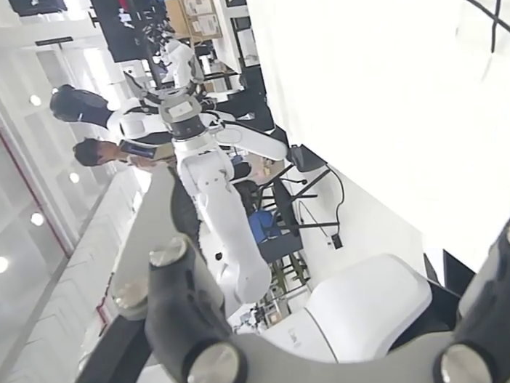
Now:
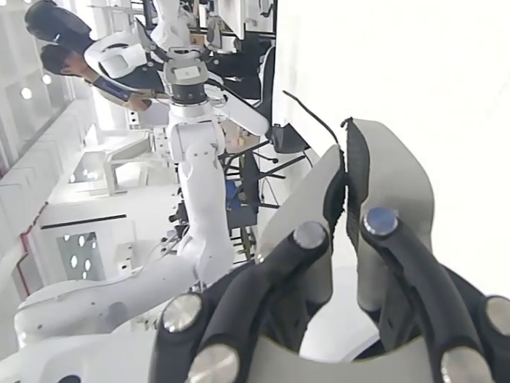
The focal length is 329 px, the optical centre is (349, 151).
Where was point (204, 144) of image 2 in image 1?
[213, 172]
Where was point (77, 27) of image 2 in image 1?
[95, 103]
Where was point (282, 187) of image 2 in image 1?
[317, 205]
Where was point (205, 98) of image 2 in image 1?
[203, 129]
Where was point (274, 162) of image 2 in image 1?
[303, 183]
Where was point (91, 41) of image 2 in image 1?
[110, 112]
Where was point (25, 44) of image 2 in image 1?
[63, 134]
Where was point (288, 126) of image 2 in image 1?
[301, 144]
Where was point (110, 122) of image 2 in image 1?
[151, 186]
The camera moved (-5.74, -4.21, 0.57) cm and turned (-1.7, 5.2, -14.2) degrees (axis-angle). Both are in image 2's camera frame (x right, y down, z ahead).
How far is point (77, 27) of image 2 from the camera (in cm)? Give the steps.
Same point in image 1: (95, 103)
Lens distortion: too large to triangulate
Depth by eye ≈ 165.8 cm
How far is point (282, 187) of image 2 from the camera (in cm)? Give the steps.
Same point in image 1: (317, 205)
Lens distortion: small
Without the rotation = (317, 205) rotated by (1.7, -5.2, 14.2) degrees = (276, 183)
Shift in x = 276 - 282 = -6 px, too small to triangulate
Depth by eye ≈ 358.9 cm
